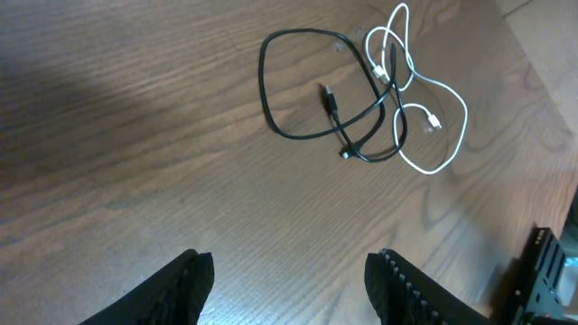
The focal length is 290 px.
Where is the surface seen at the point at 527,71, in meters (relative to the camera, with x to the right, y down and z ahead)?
(0.532, -0.205, 0.652)

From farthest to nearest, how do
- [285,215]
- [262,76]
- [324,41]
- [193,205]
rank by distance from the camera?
[324,41], [262,76], [285,215], [193,205]

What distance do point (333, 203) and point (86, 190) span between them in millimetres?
224

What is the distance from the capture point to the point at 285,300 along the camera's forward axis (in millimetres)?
267

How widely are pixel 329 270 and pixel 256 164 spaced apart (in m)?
0.128

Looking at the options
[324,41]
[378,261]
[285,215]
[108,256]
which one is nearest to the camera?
[378,261]

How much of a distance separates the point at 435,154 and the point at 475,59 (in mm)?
266

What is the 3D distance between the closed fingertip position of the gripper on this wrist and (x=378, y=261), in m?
0.030

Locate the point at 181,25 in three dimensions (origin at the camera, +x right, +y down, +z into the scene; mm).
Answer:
(-107, -134, 285)

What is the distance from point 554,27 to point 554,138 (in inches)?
9.31

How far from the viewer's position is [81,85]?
0.760 feet

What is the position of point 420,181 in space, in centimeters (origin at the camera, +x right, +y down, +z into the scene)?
(17.3, 2.5, 39.1)

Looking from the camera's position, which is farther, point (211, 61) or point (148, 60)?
point (211, 61)

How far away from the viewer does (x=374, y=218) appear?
0.339 meters

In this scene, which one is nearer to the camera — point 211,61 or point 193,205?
point 193,205

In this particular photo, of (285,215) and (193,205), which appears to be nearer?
(193,205)

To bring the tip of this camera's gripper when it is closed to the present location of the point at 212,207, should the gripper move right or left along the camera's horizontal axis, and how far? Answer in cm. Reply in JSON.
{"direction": "left", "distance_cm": 6.7}

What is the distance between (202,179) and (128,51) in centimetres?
13.0

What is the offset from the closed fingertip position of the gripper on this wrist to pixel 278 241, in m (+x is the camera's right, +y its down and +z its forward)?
(-0.011, 0.041, 0.182)

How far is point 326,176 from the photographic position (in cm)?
32.1

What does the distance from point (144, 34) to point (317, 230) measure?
0.815ft

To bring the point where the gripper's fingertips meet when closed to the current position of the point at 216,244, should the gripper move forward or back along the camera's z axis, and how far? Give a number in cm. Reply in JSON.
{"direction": "forward", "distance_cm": 15.5}

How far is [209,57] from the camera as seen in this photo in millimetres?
291

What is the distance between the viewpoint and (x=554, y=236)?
48.2 centimetres

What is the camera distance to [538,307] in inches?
15.92

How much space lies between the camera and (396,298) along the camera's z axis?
84mm

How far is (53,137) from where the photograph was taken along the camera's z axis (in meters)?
0.214
